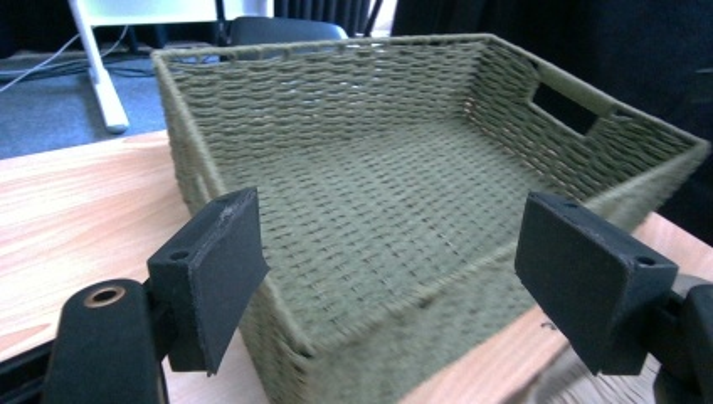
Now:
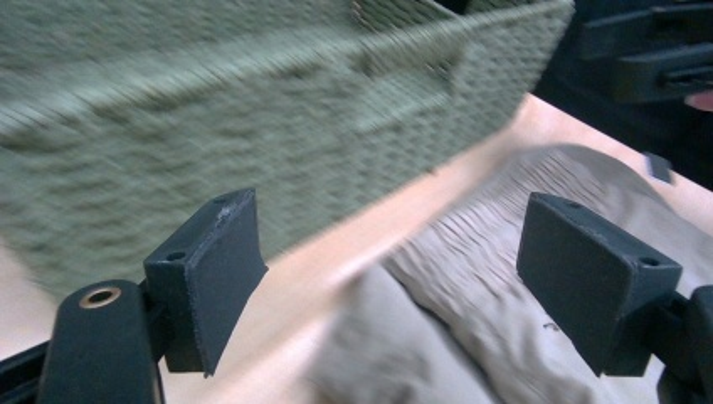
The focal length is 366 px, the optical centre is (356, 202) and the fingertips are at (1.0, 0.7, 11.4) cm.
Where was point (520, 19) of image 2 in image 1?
[665, 172]
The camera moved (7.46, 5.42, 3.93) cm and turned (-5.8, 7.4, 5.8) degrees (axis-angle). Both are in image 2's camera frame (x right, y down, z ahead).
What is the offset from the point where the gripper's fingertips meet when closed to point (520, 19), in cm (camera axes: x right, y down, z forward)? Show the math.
Match in image 1: (665, 172)
Lens distortion: small
Without the rotation = (665, 172) rotated by (5.8, -7.4, -5.8) degrees = (590, 112)
Shift in y = 112 - 19 = 93 px
Pixels from centre = 112 - 202 = -90 px
Depth = (focal length * move down - pixels from centre * move ahead) / shift = (366 * 5.42 - (-90) * 3.93) / 93 = (1983.72 - (-353.7)) / 93 = 2337.42 / 93 = 25.1 cm
Right of the camera ≈ 11.3 cm
Down from the camera ≈ -12.7 cm
From the fingertips = (right, down, depth) - fingertips = (11.3, -12.7, 25.1) - (1.0, 0.7, 11.4) = (10.3, -13.4, 13.7) cm
Between the fingers? no
